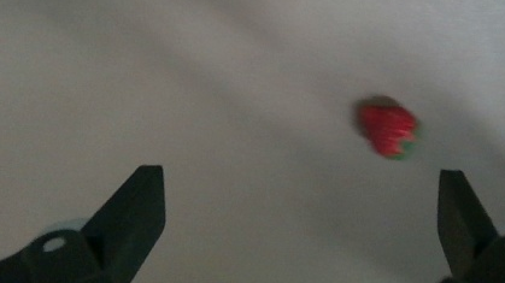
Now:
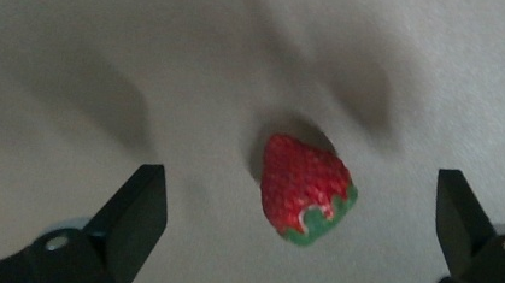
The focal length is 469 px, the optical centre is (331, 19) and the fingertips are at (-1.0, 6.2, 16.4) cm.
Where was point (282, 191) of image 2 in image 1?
[378, 136]
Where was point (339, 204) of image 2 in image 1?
[414, 132]
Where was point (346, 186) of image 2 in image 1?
[414, 121]
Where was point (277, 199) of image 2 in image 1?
[377, 140]
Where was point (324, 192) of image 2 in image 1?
[403, 129]
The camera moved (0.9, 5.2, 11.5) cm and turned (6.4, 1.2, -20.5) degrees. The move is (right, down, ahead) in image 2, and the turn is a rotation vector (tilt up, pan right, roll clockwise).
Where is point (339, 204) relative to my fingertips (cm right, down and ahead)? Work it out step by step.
Same point in image 1: (414, 132)
Lens distortion: small, but there's too little parallax to triangulate reliably
Depth ≈ 15.7 cm
Right of the camera = (x - centre x) * depth / focal length = (339 - 331) * 15.7 / 469 = 0.3 cm
Down from the camera = (y - centre y) * depth / focal length = (204 - 19) * 15.7 / 469 = 6.2 cm
Offset = (right, down, depth) - fingertips = (0.3, 6.2, 15.7) - (-1.0, 6.2, 16.4) = (1.3, 0.0, -0.7) cm
Would closing now pinch that exact spot? yes
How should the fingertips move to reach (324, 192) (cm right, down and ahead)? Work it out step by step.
Same point in image 1: (403, 129)
Lens distortion: small
Corrected for the turn = (403, 129) rotated by (-6.4, -1.2, 20.5) degrees = (342, 202)
Parallax in x = 342 - 324 = 18 px
Pixels from centre = 342 - 331 = 11 px
Depth = (focal length * move right - pixels from centre * move ahead) / parallax = (469 * 0.9 - 11 * 11.5) / 18 = (422.1 - 126.5) / 18 = 295.6 / 18 = 16.4 cm
Right of the camera = (x - centre x) * depth / focal length = (324 - 331) * 16.4 / 469 = -0.2 cm
Down from the camera = (y - centre y) * depth / focal length = (192 - 19) * 16.4 / 469 = 6.0 cm
Offset = (right, down, depth) - fingertips = (-0.2, 6.0, 16.4) - (-1.0, 6.2, 16.4) = (0.8, -0.2, 0.0) cm
Would closing now pinch that exact spot? yes
